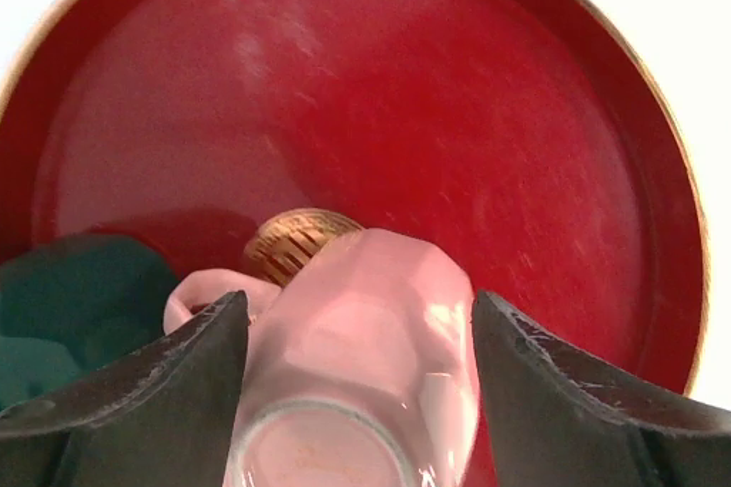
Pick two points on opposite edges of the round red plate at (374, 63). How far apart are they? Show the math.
Physical span ≈ 25.3 cm
Edges: (25, 57), (687, 173)
Span in pixels = √((687 − 25)² + (173 − 57)²) = 672 px
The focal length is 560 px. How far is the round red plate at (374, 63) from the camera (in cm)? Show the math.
Depth = focal length × physical span ÷ span in pixels = 560 × 25.3 ÷ 672 = 21.1 cm
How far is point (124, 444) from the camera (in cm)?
7.5
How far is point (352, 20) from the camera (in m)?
0.22
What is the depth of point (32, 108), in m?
0.23
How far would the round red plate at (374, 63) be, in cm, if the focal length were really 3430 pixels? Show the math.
Depth = focal length × physical span ÷ span in pixels = 3430 × 25.3 ÷ 672 = 129.1 cm
